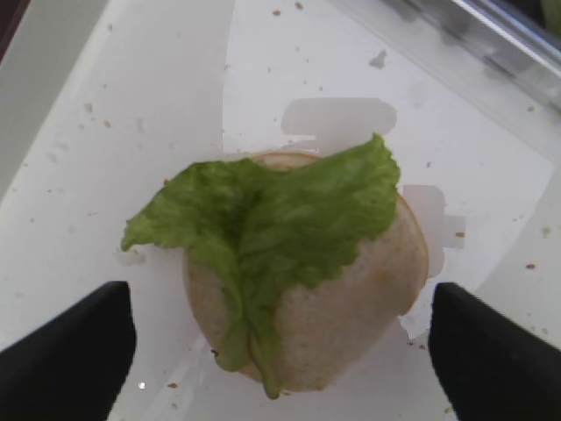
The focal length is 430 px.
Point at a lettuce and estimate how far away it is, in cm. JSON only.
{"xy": [272, 230], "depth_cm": 13.2}
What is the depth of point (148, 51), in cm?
16.0
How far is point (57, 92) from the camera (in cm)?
16.7
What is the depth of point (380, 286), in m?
0.153
